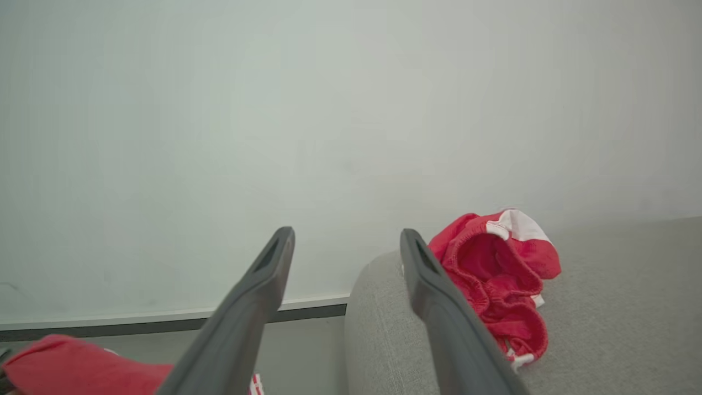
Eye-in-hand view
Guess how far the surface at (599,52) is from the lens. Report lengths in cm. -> Roughly 60cm
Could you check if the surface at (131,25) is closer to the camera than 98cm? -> Yep
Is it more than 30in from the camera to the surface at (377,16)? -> Nope
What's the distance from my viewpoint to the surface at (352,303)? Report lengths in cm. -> Roughly 42cm
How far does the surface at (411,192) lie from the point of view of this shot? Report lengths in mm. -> Roughly 668mm
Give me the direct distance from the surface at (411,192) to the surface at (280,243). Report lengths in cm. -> Roughly 60cm
